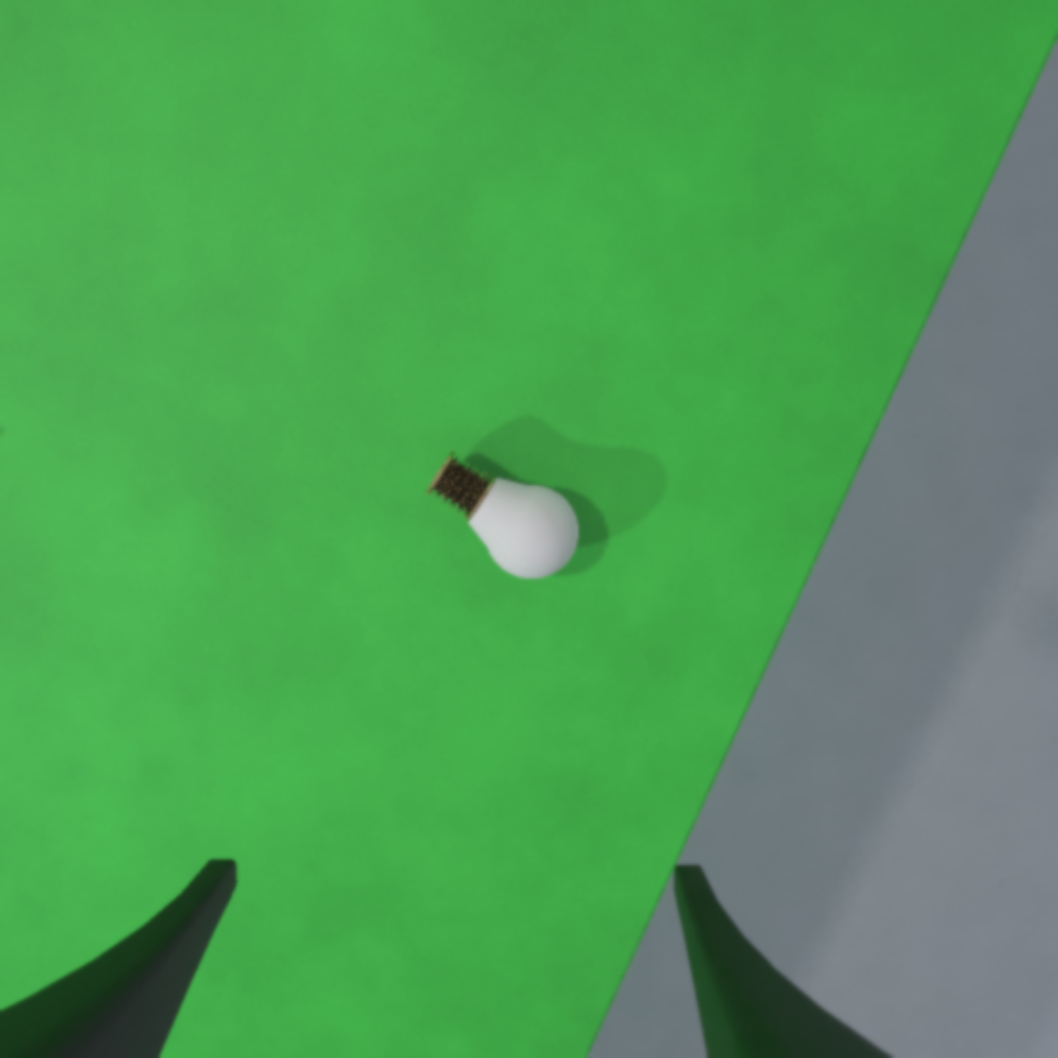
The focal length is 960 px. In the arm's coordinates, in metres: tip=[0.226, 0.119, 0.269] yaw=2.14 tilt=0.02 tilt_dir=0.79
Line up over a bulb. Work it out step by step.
Bulb: at (511, 518)
Going straight down, the gripper lands at: (502, 541)
Gap right in the picture ≈ 0.003 m
Gap up in the picture ≈ 0.006 m
Picture right, in the arm's axes = (cos(yaw), sin(yaw)) = (cos(2.14), sin(2.14)) = (-0.539, 0.842)
Picture up, in the arm's axes = (-sin(yaw), cos(yaw)) = (-0.842, -0.539)
Move = gap right · picture right + gap up · picture up = 0.003 · (-0.539, 0.842) + 0.006 · (-0.842, -0.539) = (-0.007, -0.001) m
Goal = tip + move = (0.226, 0.119) + (-0.007, -0.001) = (0.219, 0.118) m
Distance to move = √((-0.007)² + (-0.001)²) = 0.007 m
Lined up before the move (within 0.02 m)? 0.007 < 0.02, so yes
